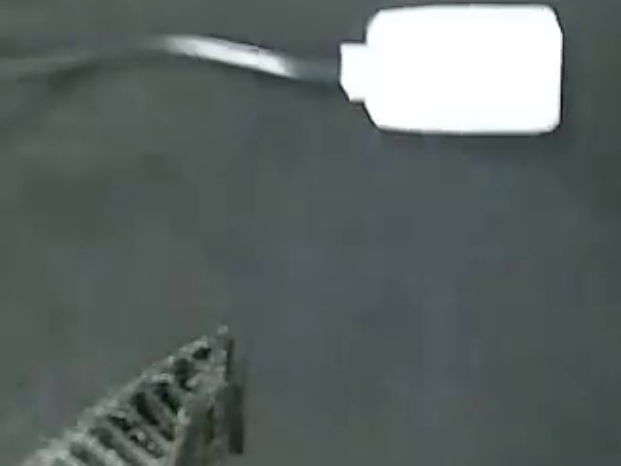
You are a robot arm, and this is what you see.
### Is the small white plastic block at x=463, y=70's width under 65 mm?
yes

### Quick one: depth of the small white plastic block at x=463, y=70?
~0.224 m

